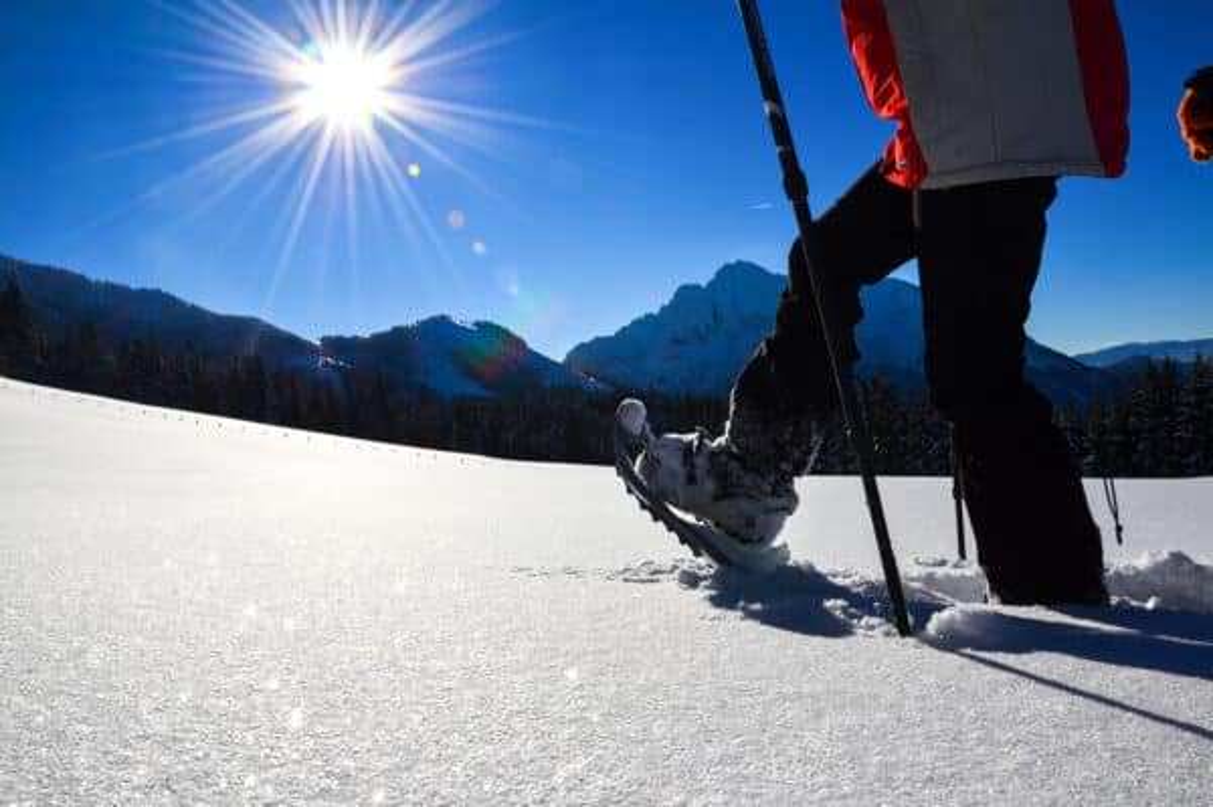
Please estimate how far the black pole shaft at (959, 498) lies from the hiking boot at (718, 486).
56.1 centimetres.
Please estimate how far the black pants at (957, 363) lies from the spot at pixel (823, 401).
29.5 centimetres.
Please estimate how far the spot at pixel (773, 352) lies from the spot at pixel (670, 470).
33.4 centimetres.
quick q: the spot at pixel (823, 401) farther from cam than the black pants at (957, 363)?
Yes.
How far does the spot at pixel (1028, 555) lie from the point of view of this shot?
134.6 centimetres.
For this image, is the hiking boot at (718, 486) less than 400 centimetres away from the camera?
Yes.
